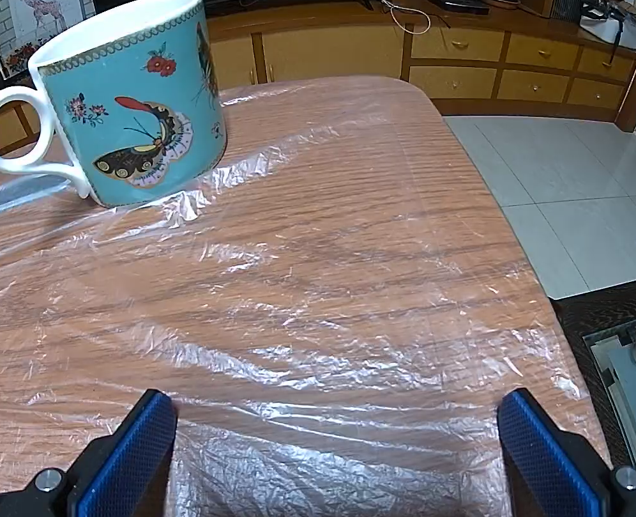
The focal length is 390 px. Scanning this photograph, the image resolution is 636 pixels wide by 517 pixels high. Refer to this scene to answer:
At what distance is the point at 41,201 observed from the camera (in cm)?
18.4

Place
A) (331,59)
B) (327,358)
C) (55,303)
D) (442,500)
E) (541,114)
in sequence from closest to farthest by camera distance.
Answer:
(442,500)
(327,358)
(55,303)
(331,59)
(541,114)

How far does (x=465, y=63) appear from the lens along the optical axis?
1.487 meters

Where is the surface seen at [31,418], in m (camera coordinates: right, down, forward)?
(-0.106, 0.055, 0.107)

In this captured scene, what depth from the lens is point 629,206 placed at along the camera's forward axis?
51.83 inches

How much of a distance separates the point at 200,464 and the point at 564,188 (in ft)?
5.515

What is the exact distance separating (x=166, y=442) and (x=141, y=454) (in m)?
0.016

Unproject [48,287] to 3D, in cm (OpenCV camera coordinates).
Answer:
(-11.9, 1.0, 14.4)

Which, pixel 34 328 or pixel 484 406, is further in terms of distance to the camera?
pixel 34 328

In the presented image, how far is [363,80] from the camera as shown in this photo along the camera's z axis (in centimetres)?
23.8

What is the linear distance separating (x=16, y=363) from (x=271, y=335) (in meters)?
0.110

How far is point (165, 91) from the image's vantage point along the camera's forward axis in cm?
14.5

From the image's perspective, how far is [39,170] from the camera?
5.62 inches

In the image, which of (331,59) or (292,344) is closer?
(292,344)

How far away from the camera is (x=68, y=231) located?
16.5 centimetres

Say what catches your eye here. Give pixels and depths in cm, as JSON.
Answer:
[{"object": "teal mug", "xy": [136, 101], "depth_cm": 13.8}, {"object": "wooden table", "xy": [488, 216], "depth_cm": 15.6}]

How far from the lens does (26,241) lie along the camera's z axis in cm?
16.5

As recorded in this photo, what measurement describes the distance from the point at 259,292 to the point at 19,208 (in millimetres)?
170
